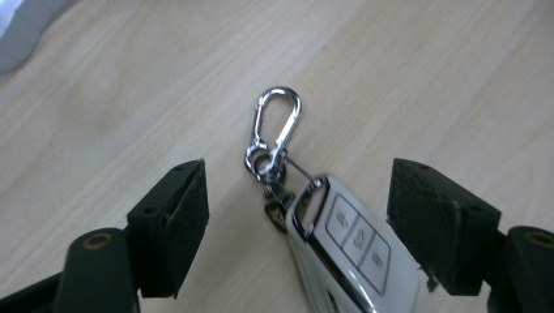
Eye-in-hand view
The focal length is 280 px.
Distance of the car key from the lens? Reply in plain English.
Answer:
The car key has a depth from the camera of 11.4 cm.
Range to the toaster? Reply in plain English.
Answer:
This image doesn't seem to have a toaster in it.
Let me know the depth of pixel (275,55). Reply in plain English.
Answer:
Measured from the camera, pixel (275,55) is 15.5 cm away.
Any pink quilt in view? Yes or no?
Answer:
no
